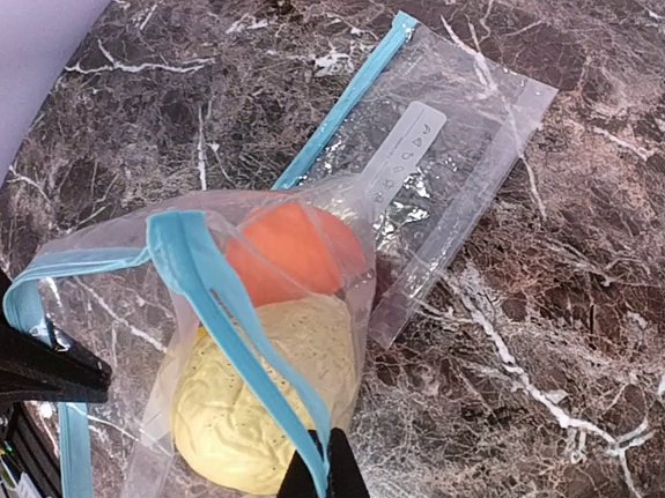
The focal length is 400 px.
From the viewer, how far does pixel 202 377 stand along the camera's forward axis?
0.125 m

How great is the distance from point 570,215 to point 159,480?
13.96 inches

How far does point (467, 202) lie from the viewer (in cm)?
23.1

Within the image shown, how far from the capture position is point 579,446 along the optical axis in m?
0.184

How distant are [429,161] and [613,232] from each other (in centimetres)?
12.7

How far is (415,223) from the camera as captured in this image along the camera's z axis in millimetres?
239

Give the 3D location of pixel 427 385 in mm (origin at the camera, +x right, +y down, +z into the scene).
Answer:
(56, 80, 220)

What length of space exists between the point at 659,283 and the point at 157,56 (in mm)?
470

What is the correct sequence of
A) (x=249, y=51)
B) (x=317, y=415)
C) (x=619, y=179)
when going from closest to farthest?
(x=317, y=415), (x=619, y=179), (x=249, y=51)

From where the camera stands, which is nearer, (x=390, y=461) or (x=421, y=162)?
(x=390, y=461)

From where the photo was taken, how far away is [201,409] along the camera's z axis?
0.391 ft

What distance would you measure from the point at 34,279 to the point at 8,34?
1.741 ft

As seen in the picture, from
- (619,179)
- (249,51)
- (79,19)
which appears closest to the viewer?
(619,179)

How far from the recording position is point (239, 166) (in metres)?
0.288

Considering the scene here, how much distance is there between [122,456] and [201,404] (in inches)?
9.70

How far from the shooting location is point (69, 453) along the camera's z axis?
11.5 cm

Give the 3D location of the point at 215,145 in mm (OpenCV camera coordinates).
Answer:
(-93, -83, 300)

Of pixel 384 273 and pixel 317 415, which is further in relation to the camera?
pixel 384 273

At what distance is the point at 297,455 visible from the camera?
0.255ft

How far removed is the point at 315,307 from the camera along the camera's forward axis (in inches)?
6.53

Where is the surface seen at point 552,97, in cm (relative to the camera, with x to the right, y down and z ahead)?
(14.2, -9.7, 21.6)

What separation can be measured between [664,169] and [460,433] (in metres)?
0.214
